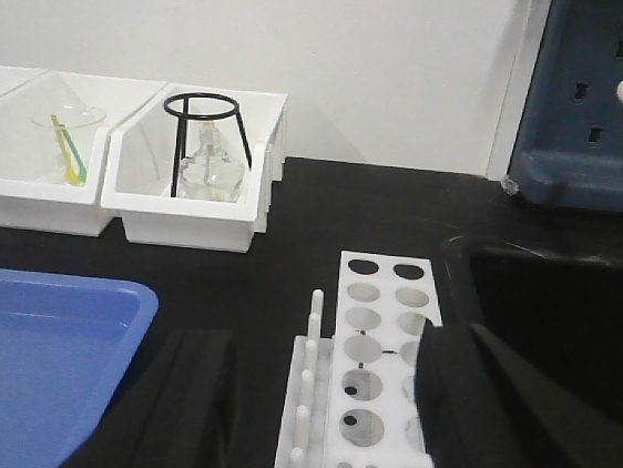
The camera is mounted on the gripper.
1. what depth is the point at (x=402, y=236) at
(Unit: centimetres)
63.2
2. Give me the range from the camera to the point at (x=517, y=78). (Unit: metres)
0.712
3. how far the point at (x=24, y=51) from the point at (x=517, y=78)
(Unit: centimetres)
67.4
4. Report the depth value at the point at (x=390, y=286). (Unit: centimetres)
38.7
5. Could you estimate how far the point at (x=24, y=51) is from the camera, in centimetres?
77.7
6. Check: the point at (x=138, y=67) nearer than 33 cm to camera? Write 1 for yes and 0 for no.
0
